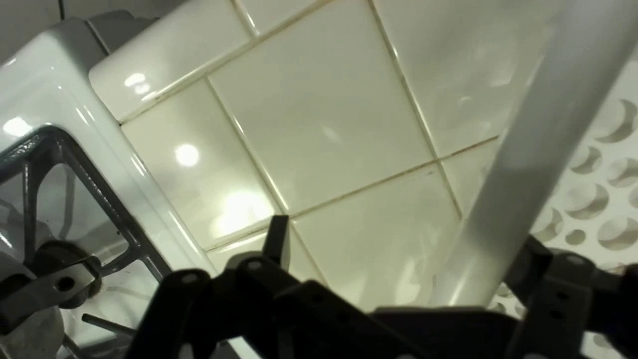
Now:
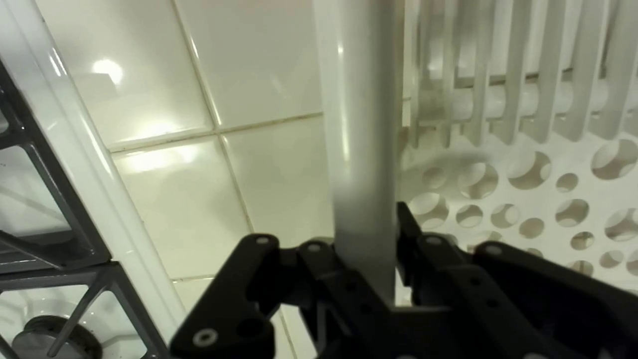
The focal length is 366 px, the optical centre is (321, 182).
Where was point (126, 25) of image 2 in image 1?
[201, 150]
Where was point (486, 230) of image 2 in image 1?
hidden
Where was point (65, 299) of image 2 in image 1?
out of view
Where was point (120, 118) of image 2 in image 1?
[209, 222]
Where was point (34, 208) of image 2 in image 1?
hidden
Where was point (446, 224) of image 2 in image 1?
hidden
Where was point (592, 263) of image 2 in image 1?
out of view
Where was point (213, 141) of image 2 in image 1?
hidden
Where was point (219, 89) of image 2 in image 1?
[281, 182]
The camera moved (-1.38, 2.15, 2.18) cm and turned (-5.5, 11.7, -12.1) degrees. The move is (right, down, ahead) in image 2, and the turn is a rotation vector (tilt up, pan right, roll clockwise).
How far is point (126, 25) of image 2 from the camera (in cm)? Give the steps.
In image 1: (201, 150)
Lens distortion: small
With the camera's turn undone = (201, 150) rotated by (5.5, -11.7, 12.1) degrees = (123, 74)
Disparity in y = 74 − 25 = 49 px
Pixels from centre = 74 − 182 = -108 px
Depth = (focal length × move down − pixels from centre × move ahead) ÷ disparity = (366 × 2.15 − (-108) × 2.18) ÷ 49 = (786.9 − (-235.44)) ÷ 49 = 1022.34 ÷ 49 = 20.9 cm
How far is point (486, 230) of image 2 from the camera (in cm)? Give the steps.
In image 1: hidden, so can't triangulate
Depth by eye ≈ 22.4 cm
